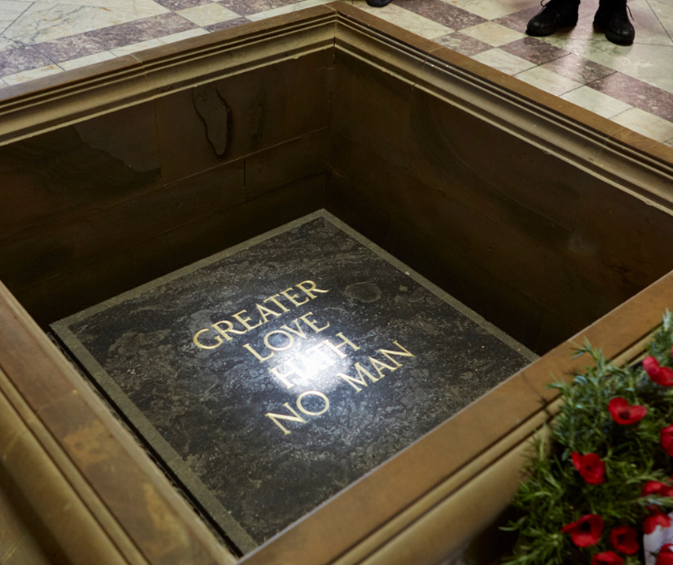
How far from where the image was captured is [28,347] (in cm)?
135

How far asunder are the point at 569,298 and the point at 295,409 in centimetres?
96

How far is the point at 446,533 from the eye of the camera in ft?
3.81

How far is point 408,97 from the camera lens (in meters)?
2.64

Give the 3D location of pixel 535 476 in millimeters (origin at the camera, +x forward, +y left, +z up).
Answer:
(1274, -335, -328)

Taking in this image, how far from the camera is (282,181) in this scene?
9.93ft

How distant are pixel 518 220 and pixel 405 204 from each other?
0.51m

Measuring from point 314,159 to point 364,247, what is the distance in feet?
1.37

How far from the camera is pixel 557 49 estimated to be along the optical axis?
413 cm

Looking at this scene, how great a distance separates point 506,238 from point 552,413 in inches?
51.5

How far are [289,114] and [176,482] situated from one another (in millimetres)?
1440

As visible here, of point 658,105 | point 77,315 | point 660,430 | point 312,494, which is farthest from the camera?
point 658,105

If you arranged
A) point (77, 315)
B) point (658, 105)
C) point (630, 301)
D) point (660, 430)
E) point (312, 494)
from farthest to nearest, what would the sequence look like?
point (658, 105) → point (77, 315) → point (312, 494) → point (630, 301) → point (660, 430)

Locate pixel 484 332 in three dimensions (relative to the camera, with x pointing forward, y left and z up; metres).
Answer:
(2.73, -0.53, -0.18)

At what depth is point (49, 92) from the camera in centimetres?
220

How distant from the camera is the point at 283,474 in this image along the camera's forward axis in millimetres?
2167

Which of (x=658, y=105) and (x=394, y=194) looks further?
(x=658, y=105)

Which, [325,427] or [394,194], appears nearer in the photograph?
[325,427]

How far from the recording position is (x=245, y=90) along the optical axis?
2.67 m

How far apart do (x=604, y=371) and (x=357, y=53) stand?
1755mm

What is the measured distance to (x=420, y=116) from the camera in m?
2.63

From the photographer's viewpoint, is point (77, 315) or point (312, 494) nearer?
point (312, 494)

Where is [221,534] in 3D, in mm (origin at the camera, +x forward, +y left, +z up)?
(2006, 313, -683)
